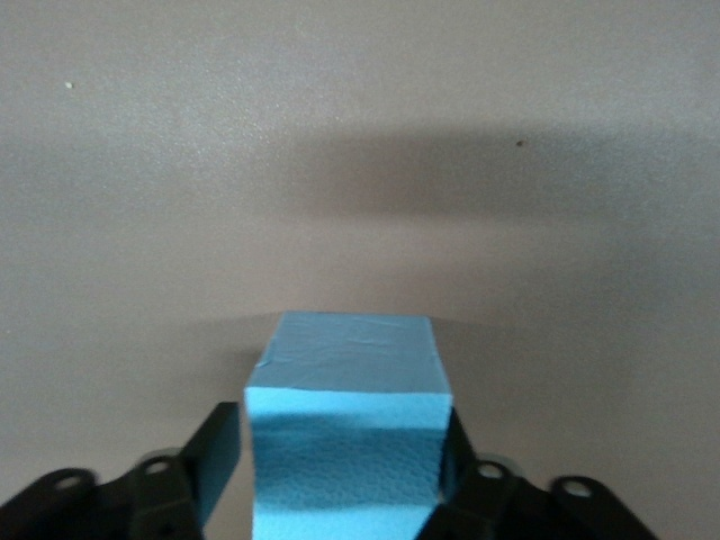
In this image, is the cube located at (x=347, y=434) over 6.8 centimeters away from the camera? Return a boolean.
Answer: True
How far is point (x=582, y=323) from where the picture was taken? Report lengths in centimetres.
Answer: Approximately 17.5 centimeters.
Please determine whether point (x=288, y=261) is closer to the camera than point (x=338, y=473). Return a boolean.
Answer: False
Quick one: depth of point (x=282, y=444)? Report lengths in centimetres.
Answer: Approximately 12.1 centimeters.
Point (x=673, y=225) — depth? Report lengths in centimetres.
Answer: Approximately 16.5 centimeters.
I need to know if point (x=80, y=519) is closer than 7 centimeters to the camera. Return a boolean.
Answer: False
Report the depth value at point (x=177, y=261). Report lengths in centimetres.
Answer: Approximately 17.0 centimeters.
